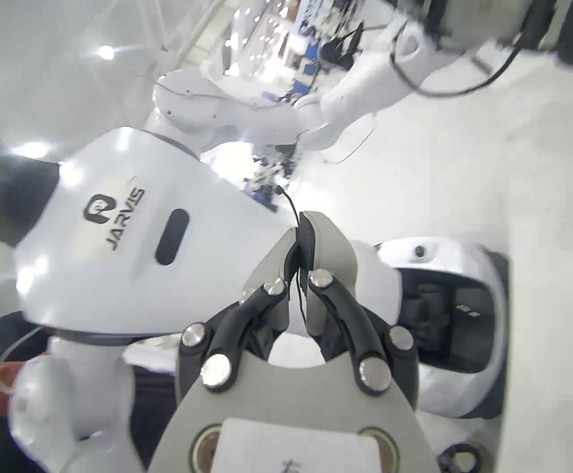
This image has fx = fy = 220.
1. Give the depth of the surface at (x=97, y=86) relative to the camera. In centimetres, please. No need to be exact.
277 cm
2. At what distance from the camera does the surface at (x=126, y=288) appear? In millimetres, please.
242 mm
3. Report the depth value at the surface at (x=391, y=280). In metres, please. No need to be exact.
0.46 m
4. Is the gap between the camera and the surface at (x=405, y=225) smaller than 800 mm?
no
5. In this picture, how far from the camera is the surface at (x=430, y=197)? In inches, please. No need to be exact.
47 in
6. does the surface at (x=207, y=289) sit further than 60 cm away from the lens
no
